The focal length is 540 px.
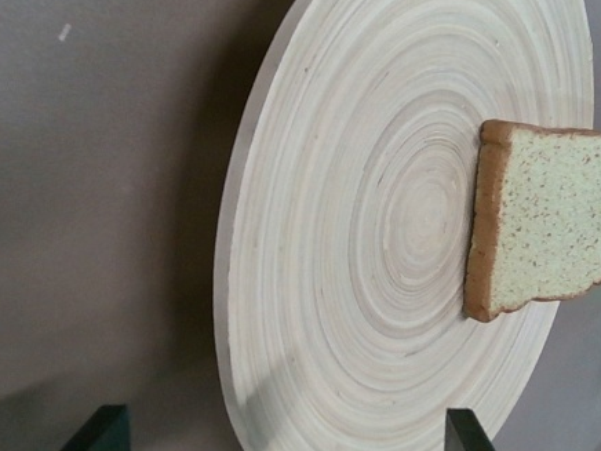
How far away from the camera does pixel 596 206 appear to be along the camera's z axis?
0.33 meters

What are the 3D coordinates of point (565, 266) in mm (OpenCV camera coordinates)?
(168, 26, 331)

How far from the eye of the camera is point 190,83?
0.18 meters

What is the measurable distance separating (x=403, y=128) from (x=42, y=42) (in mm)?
154

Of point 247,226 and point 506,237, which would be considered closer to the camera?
point 247,226

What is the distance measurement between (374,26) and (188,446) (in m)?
0.18

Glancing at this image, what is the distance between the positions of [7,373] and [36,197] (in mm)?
52

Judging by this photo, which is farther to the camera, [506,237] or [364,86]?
[506,237]

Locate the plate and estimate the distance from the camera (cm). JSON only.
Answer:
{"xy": [360, 239], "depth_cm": 24.0}

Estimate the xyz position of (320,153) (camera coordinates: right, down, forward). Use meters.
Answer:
(0.008, -0.027, 0.197)

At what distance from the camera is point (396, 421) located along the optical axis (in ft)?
0.90

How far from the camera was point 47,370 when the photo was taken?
0.17 meters

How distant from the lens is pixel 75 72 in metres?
0.15

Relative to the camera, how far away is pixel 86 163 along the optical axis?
0.16m

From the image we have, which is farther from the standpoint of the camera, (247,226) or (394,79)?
(394,79)

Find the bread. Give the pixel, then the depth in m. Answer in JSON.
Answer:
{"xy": [556, 218], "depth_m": 0.316}

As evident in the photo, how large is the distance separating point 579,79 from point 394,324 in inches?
7.64

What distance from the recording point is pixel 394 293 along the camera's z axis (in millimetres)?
270

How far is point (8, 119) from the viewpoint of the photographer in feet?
0.48
